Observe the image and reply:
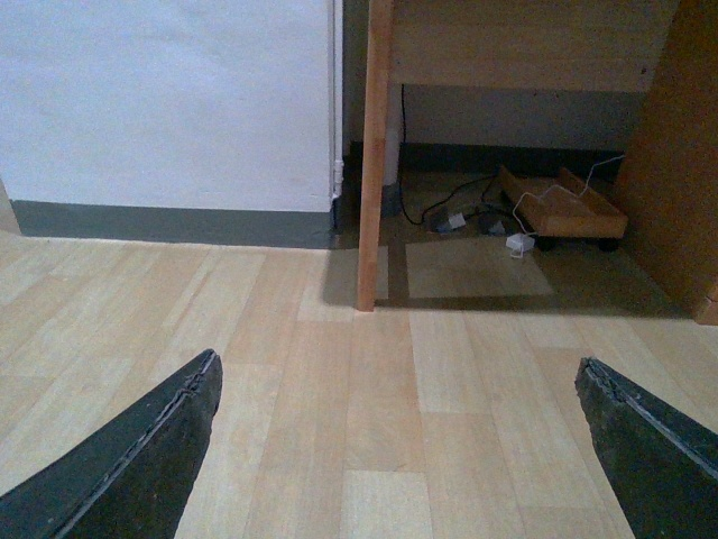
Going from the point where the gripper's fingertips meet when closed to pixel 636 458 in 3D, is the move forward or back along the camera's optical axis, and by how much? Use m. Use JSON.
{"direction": "back", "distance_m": 0.020}

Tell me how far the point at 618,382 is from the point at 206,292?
3.426ft

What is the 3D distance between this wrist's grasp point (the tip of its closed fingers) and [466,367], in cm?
79.2

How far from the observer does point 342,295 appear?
3.456 feet

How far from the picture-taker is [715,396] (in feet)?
2.632

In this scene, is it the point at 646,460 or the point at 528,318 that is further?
the point at 528,318

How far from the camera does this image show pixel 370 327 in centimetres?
95.4

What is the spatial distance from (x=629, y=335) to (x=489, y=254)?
1.339 feet

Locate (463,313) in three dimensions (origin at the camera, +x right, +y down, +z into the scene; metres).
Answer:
(0.236, 0.085, 1.000)

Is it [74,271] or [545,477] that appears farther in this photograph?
[74,271]

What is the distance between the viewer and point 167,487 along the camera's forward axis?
79mm

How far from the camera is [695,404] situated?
2.578 feet

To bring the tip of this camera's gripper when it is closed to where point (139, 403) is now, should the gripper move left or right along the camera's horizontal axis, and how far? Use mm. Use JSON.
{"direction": "left", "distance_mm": 48}

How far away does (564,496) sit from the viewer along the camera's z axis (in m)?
0.627

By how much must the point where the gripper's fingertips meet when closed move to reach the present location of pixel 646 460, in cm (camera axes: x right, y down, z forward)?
(4.3, 1.2, -2.2)

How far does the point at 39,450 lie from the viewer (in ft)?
2.197

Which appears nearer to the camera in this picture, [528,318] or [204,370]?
[204,370]

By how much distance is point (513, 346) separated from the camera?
0.911 metres

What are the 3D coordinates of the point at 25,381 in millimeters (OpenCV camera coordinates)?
(-599, 190, 798)

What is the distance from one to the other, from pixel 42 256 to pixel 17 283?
134mm

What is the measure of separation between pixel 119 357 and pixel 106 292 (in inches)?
9.98

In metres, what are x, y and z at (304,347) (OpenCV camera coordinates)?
(-0.107, 0.144, 0.896)

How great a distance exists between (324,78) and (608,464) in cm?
107.9

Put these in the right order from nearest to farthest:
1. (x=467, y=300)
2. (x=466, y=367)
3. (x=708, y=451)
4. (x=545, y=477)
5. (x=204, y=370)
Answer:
(x=708, y=451), (x=204, y=370), (x=545, y=477), (x=466, y=367), (x=467, y=300)

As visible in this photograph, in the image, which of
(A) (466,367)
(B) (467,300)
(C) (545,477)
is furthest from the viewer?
(B) (467,300)

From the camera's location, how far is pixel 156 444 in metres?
0.074

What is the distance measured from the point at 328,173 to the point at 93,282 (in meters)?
0.634
